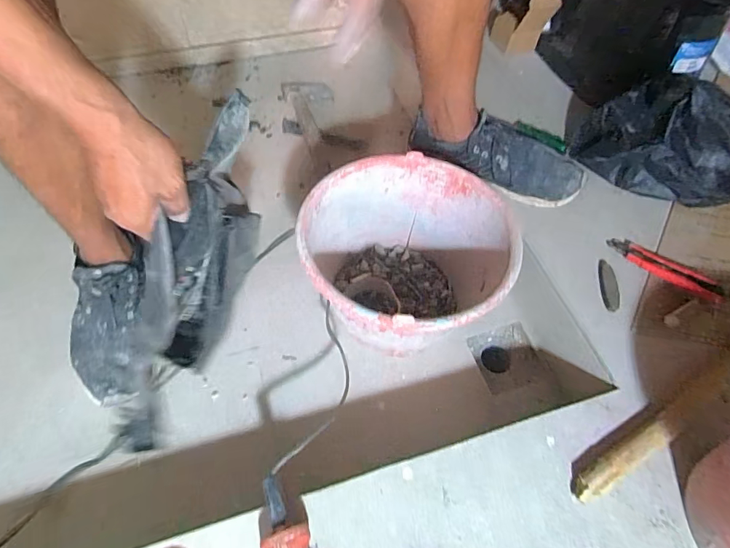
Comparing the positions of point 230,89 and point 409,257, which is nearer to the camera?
point 409,257

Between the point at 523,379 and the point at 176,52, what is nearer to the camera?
the point at 523,379

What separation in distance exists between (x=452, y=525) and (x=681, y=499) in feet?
0.861

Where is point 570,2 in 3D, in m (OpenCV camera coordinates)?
(0.421, -0.558, 0.921)

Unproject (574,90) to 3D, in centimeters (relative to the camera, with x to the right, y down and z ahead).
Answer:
(41.0, -35.8, 87.8)

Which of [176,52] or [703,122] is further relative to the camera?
[176,52]

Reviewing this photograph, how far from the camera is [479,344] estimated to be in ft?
2.436

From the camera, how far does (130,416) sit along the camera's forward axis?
607 millimetres

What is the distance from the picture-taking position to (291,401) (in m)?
0.647

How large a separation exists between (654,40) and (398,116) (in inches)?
19.44

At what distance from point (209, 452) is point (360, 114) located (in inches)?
31.27

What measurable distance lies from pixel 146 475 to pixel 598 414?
1.888 feet

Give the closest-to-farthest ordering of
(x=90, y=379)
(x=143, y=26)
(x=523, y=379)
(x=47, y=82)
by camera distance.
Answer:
(x=47, y=82)
(x=90, y=379)
(x=523, y=379)
(x=143, y=26)

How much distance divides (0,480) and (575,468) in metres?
0.714

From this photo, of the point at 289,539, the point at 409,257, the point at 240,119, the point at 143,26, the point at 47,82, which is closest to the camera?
the point at 47,82

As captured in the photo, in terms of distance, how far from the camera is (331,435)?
1.997ft

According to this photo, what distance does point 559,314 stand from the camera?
652 mm

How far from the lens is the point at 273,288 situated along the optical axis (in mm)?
761

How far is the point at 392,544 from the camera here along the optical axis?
1.493 ft

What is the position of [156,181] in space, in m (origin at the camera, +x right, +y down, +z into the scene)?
(-0.178, -0.079, 0.378)

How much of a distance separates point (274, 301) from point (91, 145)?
42.9 cm

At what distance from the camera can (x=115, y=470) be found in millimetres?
574

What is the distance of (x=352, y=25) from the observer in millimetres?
338
